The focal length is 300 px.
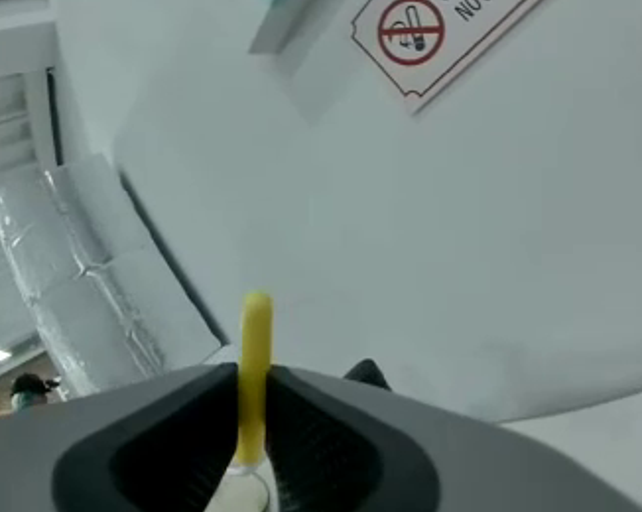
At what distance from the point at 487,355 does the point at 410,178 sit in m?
0.223

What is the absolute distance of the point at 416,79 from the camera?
0.254 metres

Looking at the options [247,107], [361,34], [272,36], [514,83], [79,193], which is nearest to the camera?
[514,83]

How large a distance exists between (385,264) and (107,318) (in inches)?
24.43

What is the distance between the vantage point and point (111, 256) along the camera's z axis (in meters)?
0.629

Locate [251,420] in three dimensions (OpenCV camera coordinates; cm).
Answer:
(-2.4, 6.2, 10.3)

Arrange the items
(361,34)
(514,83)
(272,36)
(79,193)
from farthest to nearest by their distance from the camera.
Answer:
(79,193)
(272,36)
(361,34)
(514,83)

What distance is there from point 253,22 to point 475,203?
299mm

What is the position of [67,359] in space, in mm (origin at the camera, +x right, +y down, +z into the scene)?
(-536, 245, 492)

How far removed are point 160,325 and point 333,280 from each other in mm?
481

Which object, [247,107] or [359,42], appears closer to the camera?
[359,42]

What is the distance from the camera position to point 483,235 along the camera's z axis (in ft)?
0.941

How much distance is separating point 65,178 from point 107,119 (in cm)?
21.6

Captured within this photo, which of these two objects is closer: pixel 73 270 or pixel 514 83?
pixel 514 83

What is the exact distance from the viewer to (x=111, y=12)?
0.448m

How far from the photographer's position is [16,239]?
1.592 ft

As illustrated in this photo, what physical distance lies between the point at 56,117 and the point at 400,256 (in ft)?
5.874

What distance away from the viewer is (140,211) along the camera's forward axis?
747 millimetres

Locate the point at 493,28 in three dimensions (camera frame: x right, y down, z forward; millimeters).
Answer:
(153, -181, 198)

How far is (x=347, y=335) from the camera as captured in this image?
1.518 ft

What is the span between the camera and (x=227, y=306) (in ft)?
2.140

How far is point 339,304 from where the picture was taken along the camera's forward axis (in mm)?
445

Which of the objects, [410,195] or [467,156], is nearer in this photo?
[467,156]
